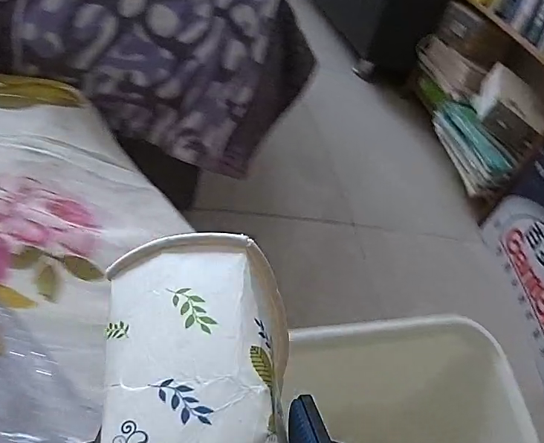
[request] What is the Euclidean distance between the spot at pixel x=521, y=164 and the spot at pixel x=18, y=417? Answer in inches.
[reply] 35.2 inches
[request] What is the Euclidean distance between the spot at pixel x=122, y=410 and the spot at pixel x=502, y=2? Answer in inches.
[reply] 45.5 inches
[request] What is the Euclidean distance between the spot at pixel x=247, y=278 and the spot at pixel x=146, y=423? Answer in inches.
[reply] 1.6 inches
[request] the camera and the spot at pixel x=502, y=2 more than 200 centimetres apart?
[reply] no
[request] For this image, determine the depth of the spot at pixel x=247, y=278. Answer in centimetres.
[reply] 10.6 centimetres
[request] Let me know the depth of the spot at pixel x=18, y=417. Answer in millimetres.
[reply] 188 millimetres
